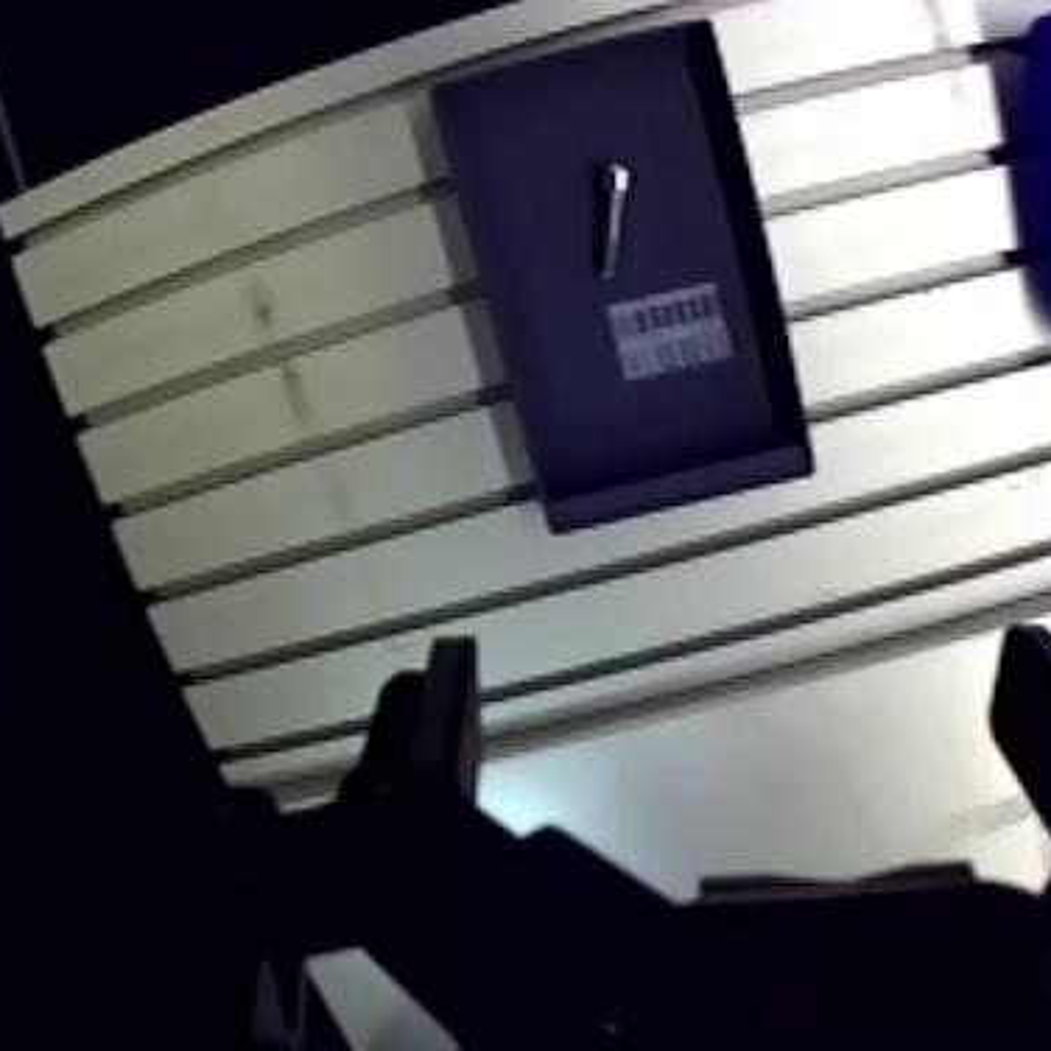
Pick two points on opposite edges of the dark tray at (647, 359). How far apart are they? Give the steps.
True span: about 12.6 cm
Opposite edges: (489, 313), (763, 243)
Apparent span = sqrt((763 - 489)^2 + (313 - 243)^2) = 283 px
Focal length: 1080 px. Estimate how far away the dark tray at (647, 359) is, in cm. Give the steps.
Depth = focal length * true span / apparent span = 1080 * 12.6 / 283 = 48.1 cm
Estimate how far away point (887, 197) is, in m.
0.46
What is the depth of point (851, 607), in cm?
53.3
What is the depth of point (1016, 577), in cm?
52.0
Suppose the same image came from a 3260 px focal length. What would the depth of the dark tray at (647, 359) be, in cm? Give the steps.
Depth = focal length * true span / apparent span = 3260 * 12.6 / 283 = 145.1 cm
